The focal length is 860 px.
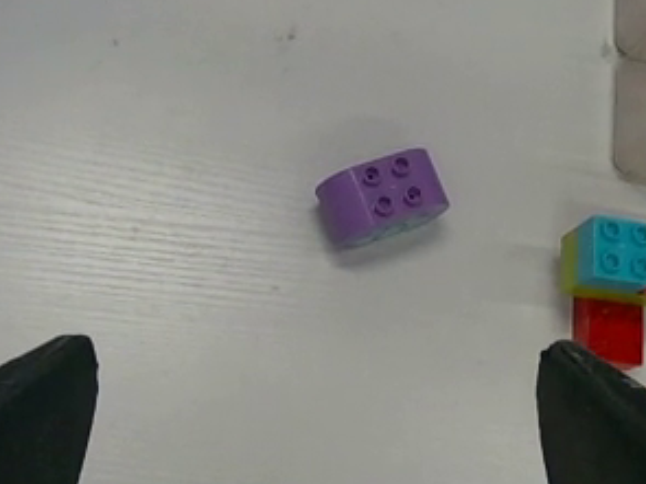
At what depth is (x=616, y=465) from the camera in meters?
0.10

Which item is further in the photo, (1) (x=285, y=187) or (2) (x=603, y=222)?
(1) (x=285, y=187)

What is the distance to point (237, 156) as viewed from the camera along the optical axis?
1.496 ft

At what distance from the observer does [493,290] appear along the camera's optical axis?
45.6 centimetres

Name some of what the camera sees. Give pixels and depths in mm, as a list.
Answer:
- lone rounded purple brick (386, 196): 415 mm

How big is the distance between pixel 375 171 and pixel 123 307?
14.1 centimetres

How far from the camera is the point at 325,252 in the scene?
448mm

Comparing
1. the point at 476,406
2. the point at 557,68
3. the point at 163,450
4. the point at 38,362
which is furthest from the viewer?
the point at 557,68

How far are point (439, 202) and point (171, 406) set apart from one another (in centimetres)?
16.4

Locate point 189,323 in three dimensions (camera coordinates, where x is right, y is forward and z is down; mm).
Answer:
(-66, 427, 40)

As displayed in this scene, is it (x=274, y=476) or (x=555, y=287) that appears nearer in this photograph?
(x=274, y=476)

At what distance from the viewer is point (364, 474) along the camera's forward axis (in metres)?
0.42

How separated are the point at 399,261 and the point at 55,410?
334 millimetres

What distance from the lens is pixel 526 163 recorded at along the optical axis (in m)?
0.48

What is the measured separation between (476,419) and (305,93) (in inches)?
7.77

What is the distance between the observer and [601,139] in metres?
0.49

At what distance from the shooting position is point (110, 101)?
1.490 ft

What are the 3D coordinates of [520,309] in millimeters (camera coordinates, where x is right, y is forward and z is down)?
(106, 456, 36)
